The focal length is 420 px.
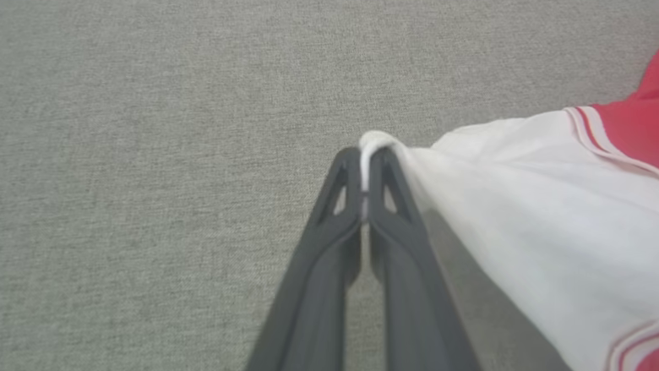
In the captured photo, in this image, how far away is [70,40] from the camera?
0.849 ft

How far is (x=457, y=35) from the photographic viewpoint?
0.809 feet

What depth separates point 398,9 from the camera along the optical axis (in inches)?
10.30

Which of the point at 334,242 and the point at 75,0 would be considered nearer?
the point at 334,242

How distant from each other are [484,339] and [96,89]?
0.231m

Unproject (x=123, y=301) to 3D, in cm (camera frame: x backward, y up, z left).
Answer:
(-18.1, -4.5, 8.1)

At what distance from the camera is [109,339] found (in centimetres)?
17.6

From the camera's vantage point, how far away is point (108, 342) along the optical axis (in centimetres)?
17.5

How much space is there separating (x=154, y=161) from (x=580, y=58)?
24.8cm

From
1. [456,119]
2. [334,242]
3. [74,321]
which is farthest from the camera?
[456,119]

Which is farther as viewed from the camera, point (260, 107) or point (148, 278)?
point (260, 107)

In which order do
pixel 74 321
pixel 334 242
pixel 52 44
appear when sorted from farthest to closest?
pixel 52 44
pixel 74 321
pixel 334 242

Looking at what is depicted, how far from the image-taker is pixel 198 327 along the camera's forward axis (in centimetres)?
17.5

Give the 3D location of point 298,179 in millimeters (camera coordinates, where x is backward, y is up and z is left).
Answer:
(-201, 4, 14)

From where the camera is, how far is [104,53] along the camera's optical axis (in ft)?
0.823

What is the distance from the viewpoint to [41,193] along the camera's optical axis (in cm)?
20.6

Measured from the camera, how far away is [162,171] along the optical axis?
0.207 metres

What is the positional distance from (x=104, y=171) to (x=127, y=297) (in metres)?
0.064

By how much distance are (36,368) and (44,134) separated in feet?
0.366

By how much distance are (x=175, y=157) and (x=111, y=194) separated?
3.1cm

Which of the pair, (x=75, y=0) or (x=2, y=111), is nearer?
(x=2, y=111)

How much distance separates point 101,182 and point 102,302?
0.056 metres

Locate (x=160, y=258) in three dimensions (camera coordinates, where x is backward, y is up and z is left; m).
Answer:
(-0.188, -0.029, 0.070)
